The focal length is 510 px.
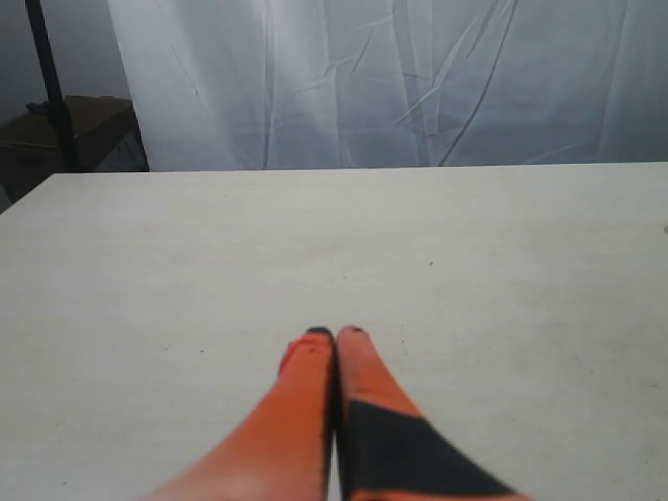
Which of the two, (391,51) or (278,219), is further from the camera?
(391,51)

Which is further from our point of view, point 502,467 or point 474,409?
point 474,409

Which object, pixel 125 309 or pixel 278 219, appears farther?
pixel 278 219

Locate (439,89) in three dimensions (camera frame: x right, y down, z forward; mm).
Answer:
(161, -208, 774)

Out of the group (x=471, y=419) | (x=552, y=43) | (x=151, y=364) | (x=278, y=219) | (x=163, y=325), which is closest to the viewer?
(x=471, y=419)

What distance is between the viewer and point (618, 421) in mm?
331

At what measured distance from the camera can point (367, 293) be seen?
17.87 inches

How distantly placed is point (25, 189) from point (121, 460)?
71.0 cm

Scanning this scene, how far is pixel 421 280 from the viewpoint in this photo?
0.47m

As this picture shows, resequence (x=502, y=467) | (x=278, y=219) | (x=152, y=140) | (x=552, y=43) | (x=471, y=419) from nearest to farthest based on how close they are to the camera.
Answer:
(x=502, y=467) → (x=471, y=419) → (x=278, y=219) → (x=552, y=43) → (x=152, y=140)

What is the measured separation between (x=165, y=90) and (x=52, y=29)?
0.29 metres

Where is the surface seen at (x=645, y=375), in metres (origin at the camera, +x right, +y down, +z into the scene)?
(0.219, 0.103, 0.363)

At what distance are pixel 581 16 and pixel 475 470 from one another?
791mm

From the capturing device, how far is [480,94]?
2.543 ft

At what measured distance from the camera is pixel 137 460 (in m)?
0.32

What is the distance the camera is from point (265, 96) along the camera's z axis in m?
0.79

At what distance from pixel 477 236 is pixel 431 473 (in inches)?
19.18

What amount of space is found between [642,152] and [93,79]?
93.8 cm

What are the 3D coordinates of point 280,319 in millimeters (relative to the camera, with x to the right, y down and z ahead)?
(-44, 77, 428)

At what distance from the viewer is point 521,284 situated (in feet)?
1.51

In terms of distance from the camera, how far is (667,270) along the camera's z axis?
46.9 cm

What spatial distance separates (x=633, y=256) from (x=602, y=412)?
210mm

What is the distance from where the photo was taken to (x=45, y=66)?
29.39 inches
